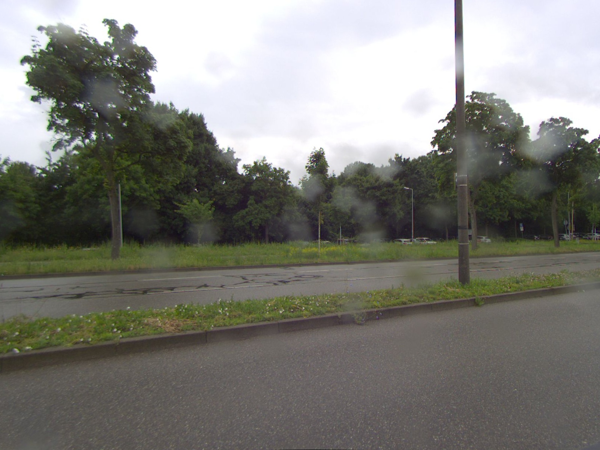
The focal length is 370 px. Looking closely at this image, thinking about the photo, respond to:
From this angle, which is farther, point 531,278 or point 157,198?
point 157,198

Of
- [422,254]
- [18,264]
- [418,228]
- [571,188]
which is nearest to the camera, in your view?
[18,264]

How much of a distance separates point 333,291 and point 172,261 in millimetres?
11322

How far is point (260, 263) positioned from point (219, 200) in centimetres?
2304

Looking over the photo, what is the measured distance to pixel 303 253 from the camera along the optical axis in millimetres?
21264

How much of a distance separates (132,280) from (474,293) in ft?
30.8

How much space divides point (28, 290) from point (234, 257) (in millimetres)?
9531

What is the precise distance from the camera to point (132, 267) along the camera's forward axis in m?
15.4

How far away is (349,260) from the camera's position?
20453 millimetres

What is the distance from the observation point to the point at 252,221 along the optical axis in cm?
3791

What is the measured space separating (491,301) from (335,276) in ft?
17.1

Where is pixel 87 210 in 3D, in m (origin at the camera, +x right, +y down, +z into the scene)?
(-19.16, -1.29, 34.33)

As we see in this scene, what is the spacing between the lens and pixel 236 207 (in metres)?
43.5

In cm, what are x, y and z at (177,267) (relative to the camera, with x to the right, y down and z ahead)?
(-529, 176, 1621)

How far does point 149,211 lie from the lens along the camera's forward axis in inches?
1433

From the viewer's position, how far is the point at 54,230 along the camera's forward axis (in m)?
37.4

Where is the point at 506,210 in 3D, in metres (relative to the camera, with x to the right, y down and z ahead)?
(39.47, -2.63, 68.86)

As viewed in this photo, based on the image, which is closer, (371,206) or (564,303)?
(564,303)

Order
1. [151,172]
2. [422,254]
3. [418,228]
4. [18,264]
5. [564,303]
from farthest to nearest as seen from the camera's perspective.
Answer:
[418,228], [422,254], [151,172], [18,264], [564,303]

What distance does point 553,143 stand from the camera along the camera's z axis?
30.4m

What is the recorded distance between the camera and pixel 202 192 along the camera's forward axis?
129 feet

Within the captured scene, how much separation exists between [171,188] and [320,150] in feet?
66.2

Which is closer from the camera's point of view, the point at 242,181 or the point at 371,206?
the point at 242,181
